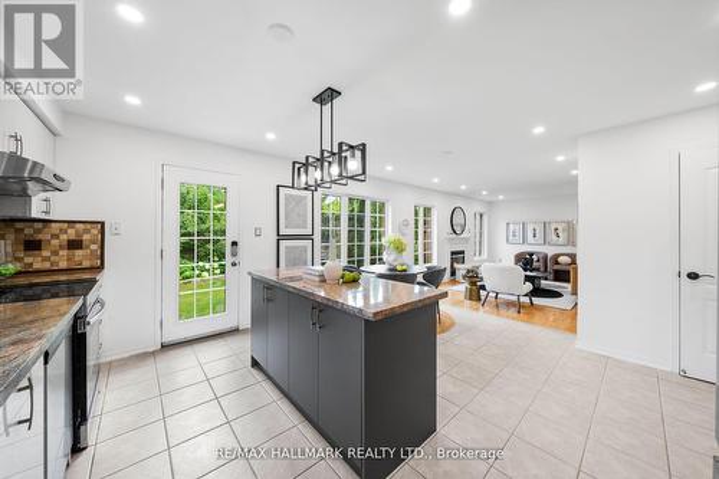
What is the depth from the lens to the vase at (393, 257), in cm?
405.7
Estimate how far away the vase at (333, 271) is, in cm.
222.5
